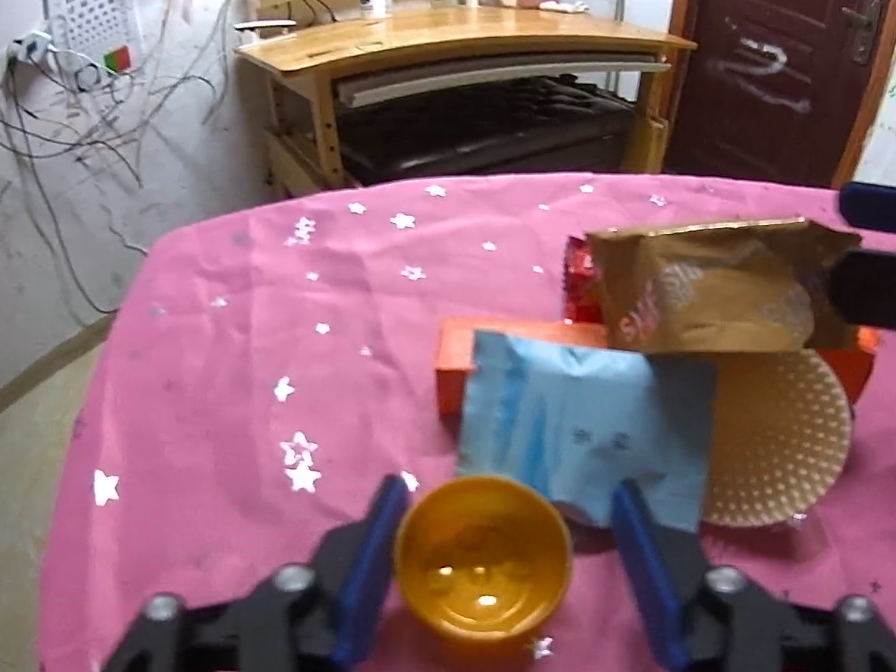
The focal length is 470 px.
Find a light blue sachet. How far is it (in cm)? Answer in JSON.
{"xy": [559, 419], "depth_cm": 12.5}
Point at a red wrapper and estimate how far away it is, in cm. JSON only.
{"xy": [579, 276], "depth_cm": 15.7}
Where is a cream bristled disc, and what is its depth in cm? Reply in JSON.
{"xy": [781, 416], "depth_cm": 11.8}
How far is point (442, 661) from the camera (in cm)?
10.3
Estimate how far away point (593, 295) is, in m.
0.156
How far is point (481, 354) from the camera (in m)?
0.133
